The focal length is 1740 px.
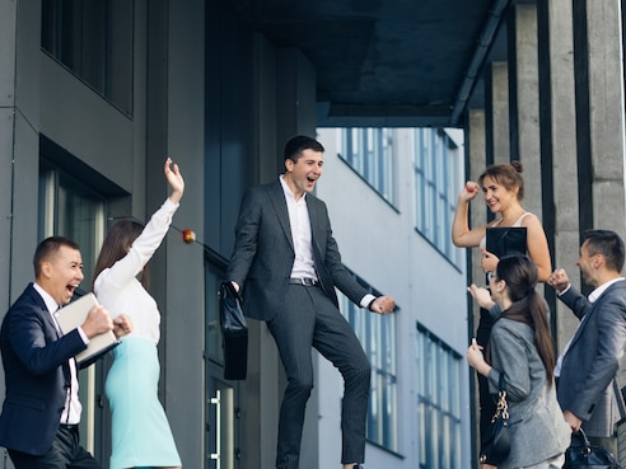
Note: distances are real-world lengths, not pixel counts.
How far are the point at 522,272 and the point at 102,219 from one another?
10.5m

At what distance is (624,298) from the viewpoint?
31.5 feet

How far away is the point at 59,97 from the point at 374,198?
21172 millimetres

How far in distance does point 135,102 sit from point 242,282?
8942 millimetres

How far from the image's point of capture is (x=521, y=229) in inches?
402

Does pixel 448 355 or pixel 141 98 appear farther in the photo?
pixel 448 355

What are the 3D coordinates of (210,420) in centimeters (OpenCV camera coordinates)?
(-129, 233, 2184)

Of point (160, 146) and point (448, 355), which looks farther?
point (448, 355)

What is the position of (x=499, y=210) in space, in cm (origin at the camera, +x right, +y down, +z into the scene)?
(113, -15, 1054)

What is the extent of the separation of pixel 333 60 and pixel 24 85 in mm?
11613

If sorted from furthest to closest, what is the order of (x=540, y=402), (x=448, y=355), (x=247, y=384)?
1. (x=448, y=355)
2. (x=247, y=384)
3. (x=540, y=402)

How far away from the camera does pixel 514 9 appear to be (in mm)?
23952

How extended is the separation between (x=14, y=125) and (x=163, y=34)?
16.9 ft

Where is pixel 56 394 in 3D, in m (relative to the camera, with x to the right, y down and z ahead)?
(-1.20, 0.75, 8.16)

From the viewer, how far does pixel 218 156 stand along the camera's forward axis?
73.4 ft

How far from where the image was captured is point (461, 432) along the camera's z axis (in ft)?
151

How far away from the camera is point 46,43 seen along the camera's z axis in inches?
688

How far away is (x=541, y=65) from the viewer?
2079 centimetres

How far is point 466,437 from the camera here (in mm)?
46278

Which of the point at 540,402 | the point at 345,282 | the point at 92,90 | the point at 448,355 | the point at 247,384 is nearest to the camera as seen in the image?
the point at 540,402

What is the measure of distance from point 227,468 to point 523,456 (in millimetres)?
13985

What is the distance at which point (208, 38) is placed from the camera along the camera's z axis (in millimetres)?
22247
